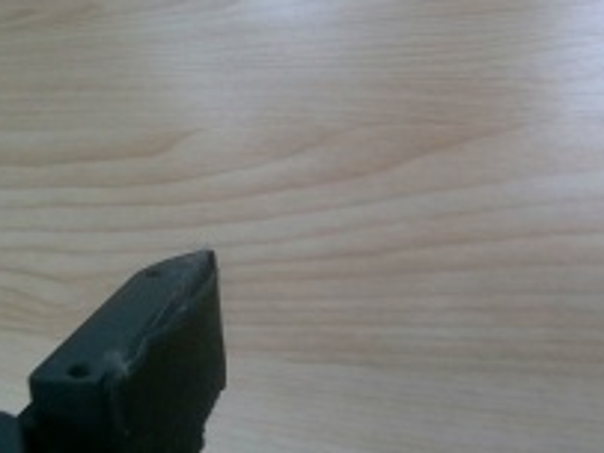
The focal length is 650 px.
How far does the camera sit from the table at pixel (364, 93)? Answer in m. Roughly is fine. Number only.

0.22

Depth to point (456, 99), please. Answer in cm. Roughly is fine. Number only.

20

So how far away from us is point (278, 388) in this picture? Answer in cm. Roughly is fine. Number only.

15

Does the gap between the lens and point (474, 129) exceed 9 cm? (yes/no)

Yes

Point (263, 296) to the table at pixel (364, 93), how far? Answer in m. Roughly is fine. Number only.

0.09

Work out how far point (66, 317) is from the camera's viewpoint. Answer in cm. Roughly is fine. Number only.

18

